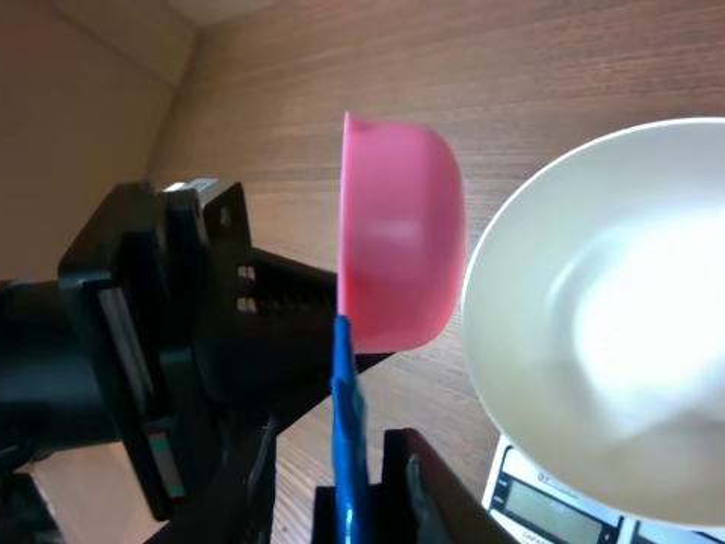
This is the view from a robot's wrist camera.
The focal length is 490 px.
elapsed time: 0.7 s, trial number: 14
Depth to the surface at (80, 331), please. 4.6 inches
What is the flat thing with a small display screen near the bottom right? A digital scale
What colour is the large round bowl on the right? The bowl is white.
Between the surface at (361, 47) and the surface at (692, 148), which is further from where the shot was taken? the surface at (361, 47)
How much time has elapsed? 0.7 s
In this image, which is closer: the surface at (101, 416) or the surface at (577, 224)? the surface at (101, 416)
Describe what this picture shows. A black robot gripper and a pink cup-like object are beside a round bowl resting on a scale, all above a wood-grain surface.
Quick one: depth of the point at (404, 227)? 4.7 inches
